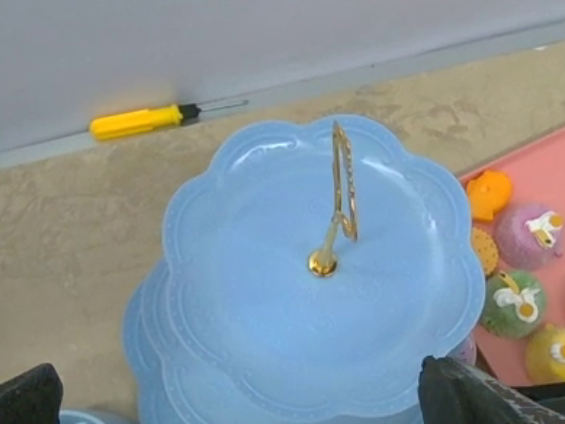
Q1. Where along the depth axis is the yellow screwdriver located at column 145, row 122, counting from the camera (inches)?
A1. Around 23.0 in.

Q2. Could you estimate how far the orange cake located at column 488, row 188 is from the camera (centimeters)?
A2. I'd estimate 53.9 cm.

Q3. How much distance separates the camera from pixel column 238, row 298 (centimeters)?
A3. Maybe 30.3 cm.

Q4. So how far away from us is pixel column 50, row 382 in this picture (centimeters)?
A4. Pixel column 50, row 382 sits about 13.7 cm away.

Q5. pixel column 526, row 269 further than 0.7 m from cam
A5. no

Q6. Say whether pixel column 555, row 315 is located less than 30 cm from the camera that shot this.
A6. no

